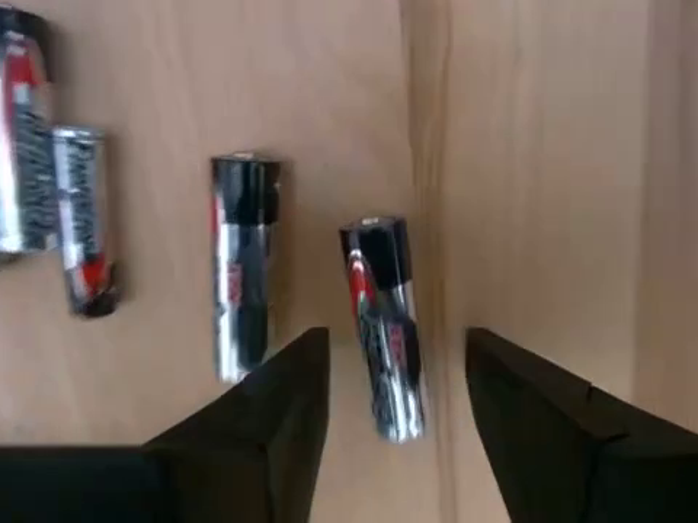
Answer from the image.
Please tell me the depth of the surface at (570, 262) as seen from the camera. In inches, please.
The depth is 3.9 in.
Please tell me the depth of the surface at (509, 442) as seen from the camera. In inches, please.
The depth is 3.2 in.
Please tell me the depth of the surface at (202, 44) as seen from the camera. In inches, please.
The depth is 3.9 in.
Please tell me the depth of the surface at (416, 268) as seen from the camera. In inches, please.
The depth is 4.1 in.
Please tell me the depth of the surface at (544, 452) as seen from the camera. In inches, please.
The depth is 2.8 in.
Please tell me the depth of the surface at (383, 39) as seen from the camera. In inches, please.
The depth is 3.7 in.
